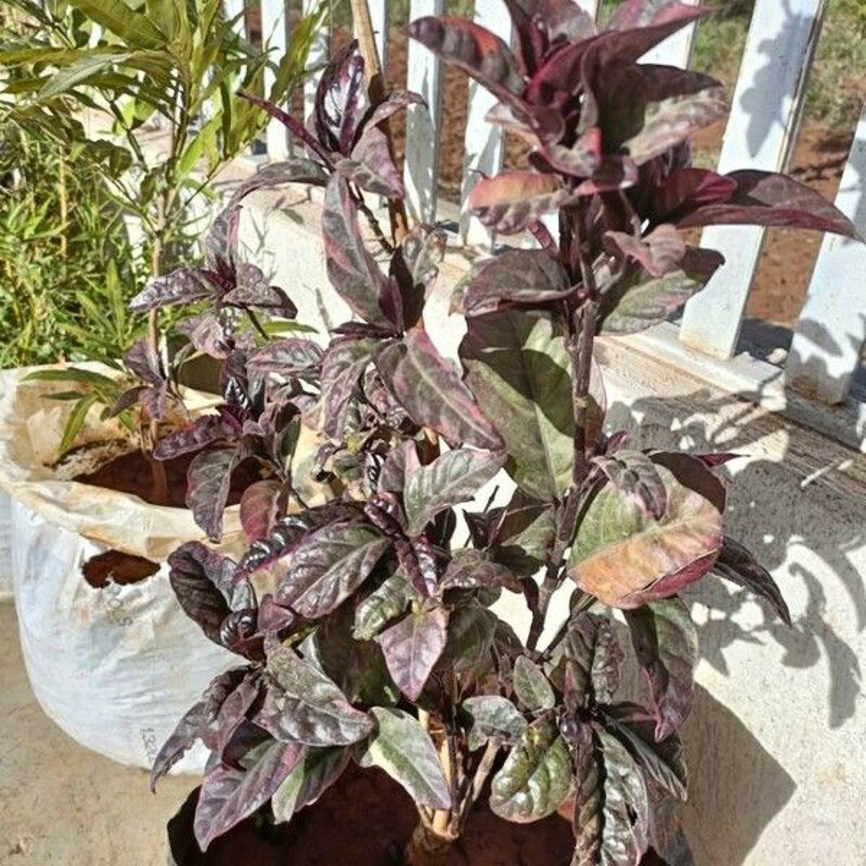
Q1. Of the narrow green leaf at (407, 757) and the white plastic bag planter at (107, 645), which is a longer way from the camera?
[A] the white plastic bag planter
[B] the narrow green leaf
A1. A

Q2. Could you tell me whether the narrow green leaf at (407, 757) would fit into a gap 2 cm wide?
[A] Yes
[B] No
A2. B

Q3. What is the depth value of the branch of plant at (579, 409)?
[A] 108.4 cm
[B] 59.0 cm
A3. A

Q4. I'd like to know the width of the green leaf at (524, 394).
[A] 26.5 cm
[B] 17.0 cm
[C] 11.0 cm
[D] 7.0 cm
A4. D

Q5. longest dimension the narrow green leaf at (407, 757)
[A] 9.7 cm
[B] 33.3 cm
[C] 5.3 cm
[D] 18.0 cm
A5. A

